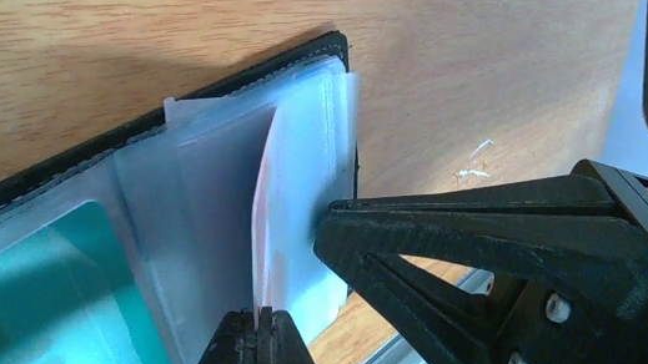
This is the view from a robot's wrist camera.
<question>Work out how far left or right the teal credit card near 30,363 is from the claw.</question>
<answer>Around 4.4 centimetres to the left.</answer>
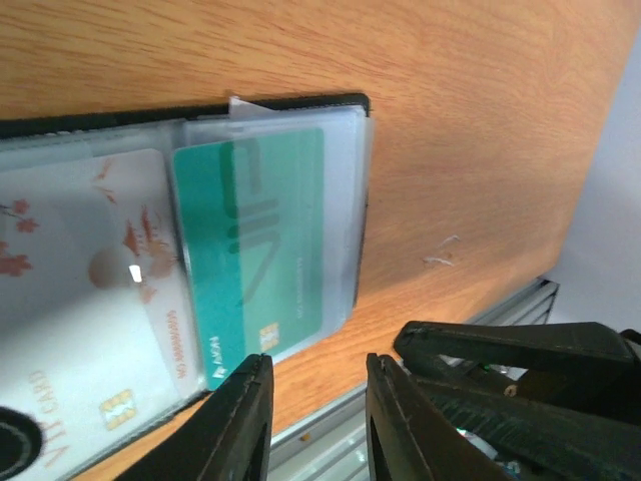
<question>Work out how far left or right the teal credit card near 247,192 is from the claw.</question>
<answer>Around 2.3 centimetres to the left.</answer>
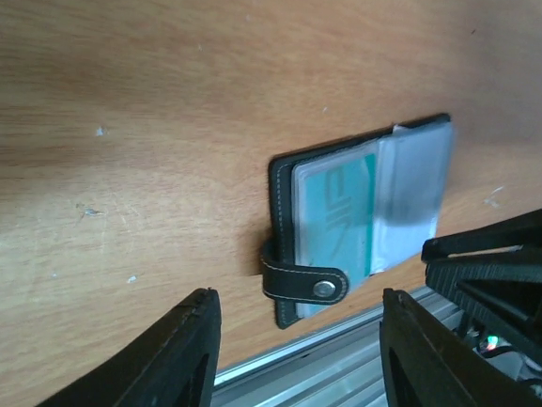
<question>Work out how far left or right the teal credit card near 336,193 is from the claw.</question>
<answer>Around 1.9 centimetres to the right.</answer>
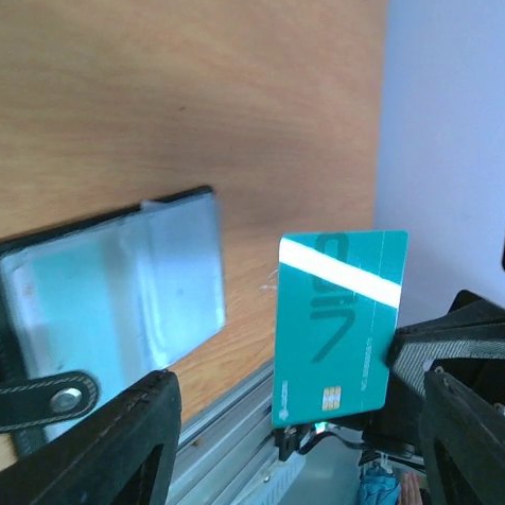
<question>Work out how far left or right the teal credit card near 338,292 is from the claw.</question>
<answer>Around 1.5 centimetres to the right.</answer>
